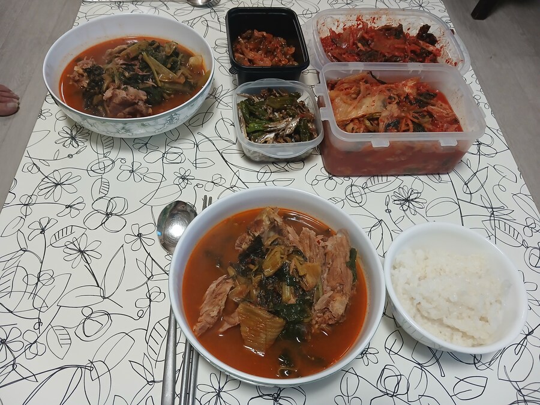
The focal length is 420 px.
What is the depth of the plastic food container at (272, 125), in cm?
52.9
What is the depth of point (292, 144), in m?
0.509
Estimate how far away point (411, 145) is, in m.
0.477
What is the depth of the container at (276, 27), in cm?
59.5
